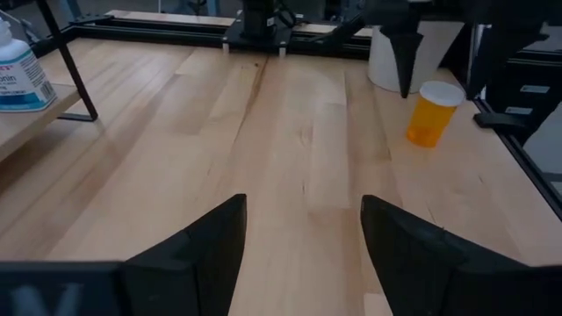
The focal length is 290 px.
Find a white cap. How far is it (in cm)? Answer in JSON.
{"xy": [440, 92], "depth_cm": 31.5}
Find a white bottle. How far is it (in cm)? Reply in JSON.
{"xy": [28, 95], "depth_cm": 28.3}
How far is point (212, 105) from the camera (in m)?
0.399
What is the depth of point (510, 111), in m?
0.549
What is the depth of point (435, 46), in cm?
39.1
